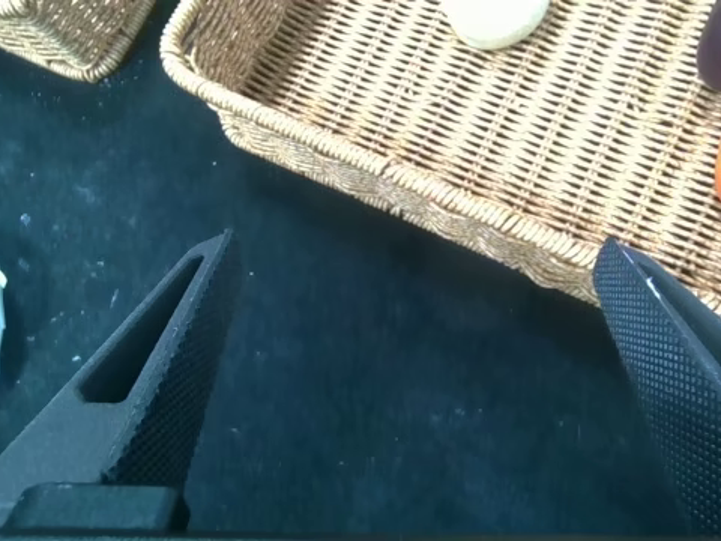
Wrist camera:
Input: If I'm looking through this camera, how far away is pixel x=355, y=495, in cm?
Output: around 24.3 centimetres
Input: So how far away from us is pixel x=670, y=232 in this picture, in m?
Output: around 0.236 metres
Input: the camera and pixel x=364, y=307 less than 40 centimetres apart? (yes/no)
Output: yes
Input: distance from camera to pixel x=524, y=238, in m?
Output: around 0.189 metres
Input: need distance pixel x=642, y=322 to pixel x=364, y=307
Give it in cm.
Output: around 17.2 centimetres
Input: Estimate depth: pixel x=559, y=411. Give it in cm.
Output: around 23.2 centimetres
